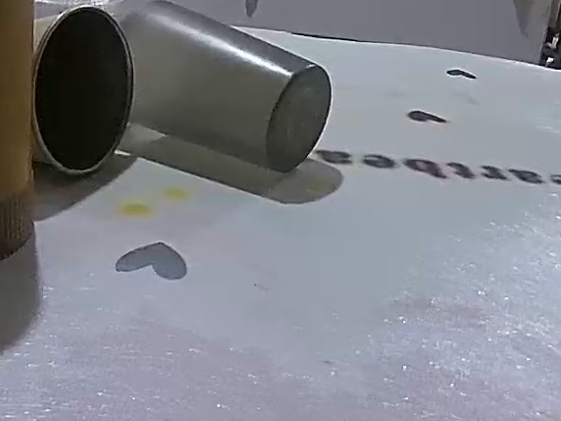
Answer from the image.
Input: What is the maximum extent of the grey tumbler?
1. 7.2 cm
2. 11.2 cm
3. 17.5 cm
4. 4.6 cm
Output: 2. 11.2 cm
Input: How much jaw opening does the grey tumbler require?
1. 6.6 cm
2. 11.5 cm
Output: 1. 6.6 cm
